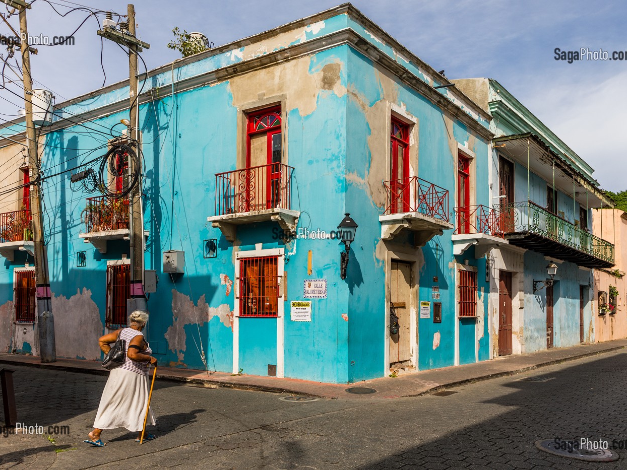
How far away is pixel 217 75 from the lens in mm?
12938

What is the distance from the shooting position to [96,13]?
1229 centimetres

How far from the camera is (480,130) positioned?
1628 cm

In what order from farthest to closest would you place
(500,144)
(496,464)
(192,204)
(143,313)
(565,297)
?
(565,297), (500,144), (192,204), (143,313), (496,464)

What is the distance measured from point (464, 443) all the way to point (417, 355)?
671 centimetres

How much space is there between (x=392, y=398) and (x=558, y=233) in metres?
13.0

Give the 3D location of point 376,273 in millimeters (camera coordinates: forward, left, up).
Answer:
(11567, -1240, -767)

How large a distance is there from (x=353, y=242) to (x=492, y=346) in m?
7.42

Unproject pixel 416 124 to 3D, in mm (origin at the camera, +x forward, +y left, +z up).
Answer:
(13219, -2328, 2494)

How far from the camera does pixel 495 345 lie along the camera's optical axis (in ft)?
54.1

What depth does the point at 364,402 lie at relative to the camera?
907cm

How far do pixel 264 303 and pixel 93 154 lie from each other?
6970mm

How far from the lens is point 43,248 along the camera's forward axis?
1434 cm

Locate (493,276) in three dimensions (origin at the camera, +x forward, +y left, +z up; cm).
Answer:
(1653, -509, -117)

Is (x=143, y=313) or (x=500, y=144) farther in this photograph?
(x=500, y=144)

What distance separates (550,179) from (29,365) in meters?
17.7

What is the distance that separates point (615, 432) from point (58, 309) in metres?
13.9

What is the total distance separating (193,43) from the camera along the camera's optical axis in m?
15.6

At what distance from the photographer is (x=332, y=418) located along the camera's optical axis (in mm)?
7591

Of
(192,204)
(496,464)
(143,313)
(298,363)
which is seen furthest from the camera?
(192,204)

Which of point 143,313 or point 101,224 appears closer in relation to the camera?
point 143,313

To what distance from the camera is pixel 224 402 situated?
354 inches

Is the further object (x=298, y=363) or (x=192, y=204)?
(x=192, y=204)
